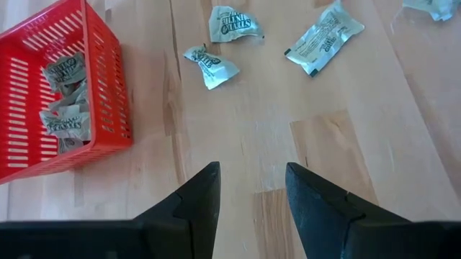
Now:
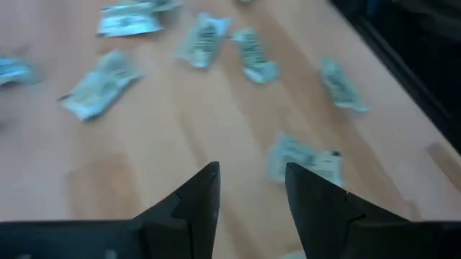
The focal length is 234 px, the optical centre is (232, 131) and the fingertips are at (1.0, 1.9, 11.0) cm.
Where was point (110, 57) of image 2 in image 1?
[331, 10]
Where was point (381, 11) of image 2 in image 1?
out of view
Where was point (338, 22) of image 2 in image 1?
out of view
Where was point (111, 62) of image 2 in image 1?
[331, 15]
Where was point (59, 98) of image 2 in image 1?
[283, 51]
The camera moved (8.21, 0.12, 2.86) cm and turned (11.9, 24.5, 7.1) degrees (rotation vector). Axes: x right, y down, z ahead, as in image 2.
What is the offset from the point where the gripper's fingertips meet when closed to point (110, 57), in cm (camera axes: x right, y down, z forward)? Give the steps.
In image 1: (331, 10)
Lens distortion: small
With the camera's turn undone = (331, 10) rotated by (-11.9, -24.5, -7.1) degrees = (212, 69)
Parallax in x = 212 - 110 = 102 px
Pixels from centre = 212 - 232 = -20 px
Depth = (focal length * move right - pixels from centre * move ahead) / parallax = (234 * 8.21 - (-20) * 2.86) / 102 = (1921.14 - (-57.2)) / 102 = 1978.34 / 102 = 19.4 cm
Right of the camera = (x - centre x) * depth / focal length = (110 - 232) * 19.4 / 234 = -10.1 cm
Down from the camera = (y - centre y) * depth / focal length = (57 - 131) * 19.4 / 234 = -6.1 cm
From the fingertips = (right, down, depth) - fingertips = (-10.1, -6.1, 19.4) - (1.0, 1.9, 11.0) = (-11.1, -8.0, 8.4) cm
Between the fingers? no
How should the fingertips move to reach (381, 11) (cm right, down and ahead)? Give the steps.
In image 1: out of view, so can't triangulate
Depth by eye: about 23.8 cm
Right of the camera: about 15.4 cm
Down from the camera: about -12.4 cm
From the fingertips = (right, down, depth) - fingertips = (15.4, -12.4, 23.8) - (1.0, 1.9, 11.0) = (14.4, -14.3, 12.8) cm
Between the fingers? no
